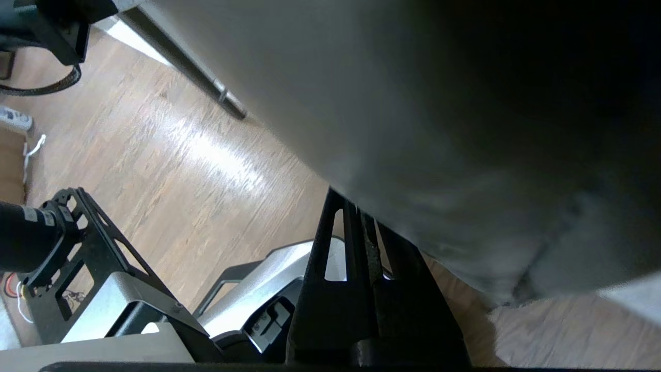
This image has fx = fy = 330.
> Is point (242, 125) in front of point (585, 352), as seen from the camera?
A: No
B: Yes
A
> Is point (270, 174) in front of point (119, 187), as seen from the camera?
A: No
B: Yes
B
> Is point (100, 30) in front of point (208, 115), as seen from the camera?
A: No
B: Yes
A
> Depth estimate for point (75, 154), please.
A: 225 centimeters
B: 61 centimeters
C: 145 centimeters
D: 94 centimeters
C
